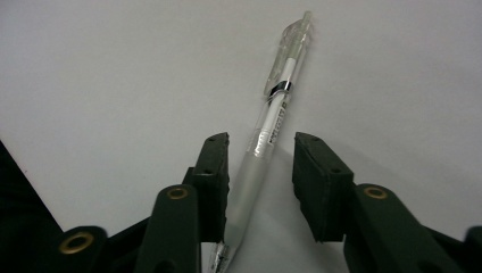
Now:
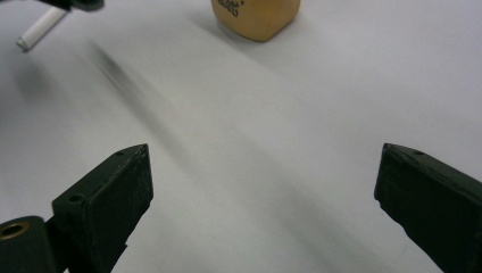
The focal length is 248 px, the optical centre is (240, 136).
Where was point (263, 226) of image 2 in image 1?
[393, 135]
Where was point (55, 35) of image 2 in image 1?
out of view
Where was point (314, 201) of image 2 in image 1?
[451, 99]
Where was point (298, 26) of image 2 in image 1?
out of view
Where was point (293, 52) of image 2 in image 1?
out of view
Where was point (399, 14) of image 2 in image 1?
out of view
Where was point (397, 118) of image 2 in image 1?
out of view
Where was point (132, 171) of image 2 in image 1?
on the gripper
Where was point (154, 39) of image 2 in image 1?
out of view
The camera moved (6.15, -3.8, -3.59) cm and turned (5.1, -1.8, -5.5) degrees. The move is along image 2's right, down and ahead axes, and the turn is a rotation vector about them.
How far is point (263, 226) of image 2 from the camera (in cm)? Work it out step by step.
In image 1: (393, 135)
Lens distortion: small
Corrected for the turn = (393, 135) rotated by (-5.1, 1.8, 5.5) degrees = (403, 173)
Disparity in x = 403 - 263 = 140 px
Pixels from centre = 403 - 240 = 163 px
Depth = (focal length · move right - pixels from centre · move ahead) / disparity = (248 · 6.15 - 163 · (-3.59)) / 140 = (1525.2 - (-585.17)) / 140 = 2110.37 / 140 = 15.1 cm
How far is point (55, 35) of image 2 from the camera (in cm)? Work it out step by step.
In image 1: out of view, so can't triangulate
Estimated depth ≈ 27.8 cm
